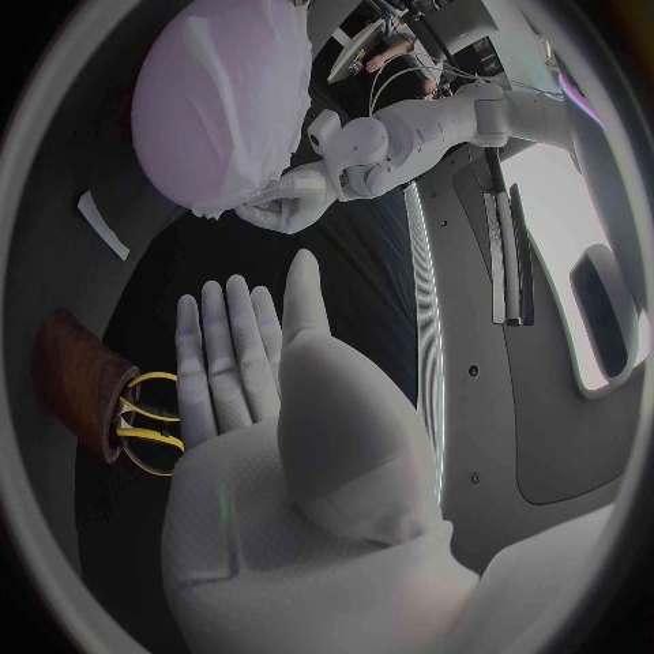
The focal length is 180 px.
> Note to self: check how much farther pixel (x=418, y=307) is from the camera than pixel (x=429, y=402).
I'd say 0.38 m.
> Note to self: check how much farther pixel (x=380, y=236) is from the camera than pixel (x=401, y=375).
I'd say 0.26 m.
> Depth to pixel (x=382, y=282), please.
Somewhere near 1.29 m.
